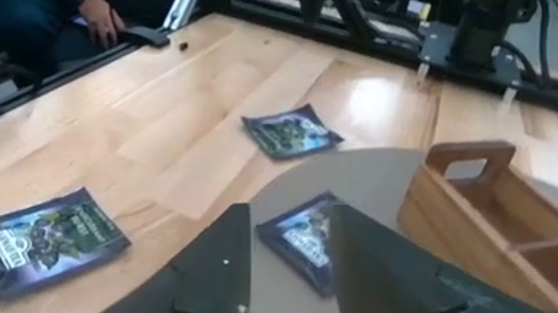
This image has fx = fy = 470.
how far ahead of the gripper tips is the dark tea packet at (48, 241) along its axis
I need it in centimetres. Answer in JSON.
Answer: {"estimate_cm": 13.4}
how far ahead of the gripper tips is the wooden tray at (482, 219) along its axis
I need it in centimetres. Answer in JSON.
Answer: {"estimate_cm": 14.6}
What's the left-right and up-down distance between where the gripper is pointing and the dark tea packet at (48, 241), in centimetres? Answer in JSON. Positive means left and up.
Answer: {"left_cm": 12.7, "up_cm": -9.0}
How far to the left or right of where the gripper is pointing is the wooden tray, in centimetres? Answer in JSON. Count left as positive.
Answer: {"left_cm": -12.5}
